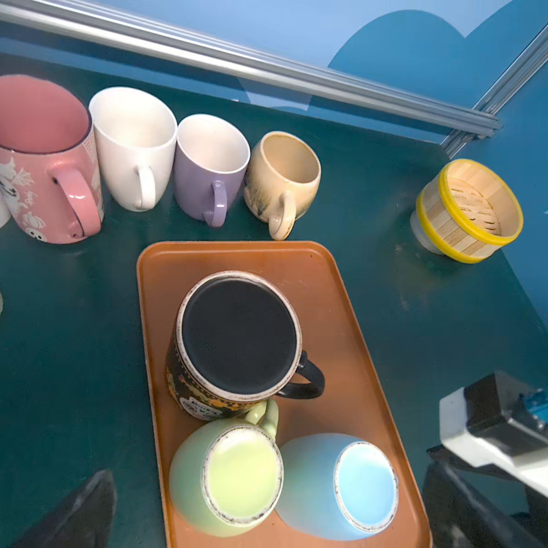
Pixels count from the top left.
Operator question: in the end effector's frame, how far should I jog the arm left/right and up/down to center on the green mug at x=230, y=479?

The gripper should go 25 mm left and 101 mm down.

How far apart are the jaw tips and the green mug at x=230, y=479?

It measures 123 mm.

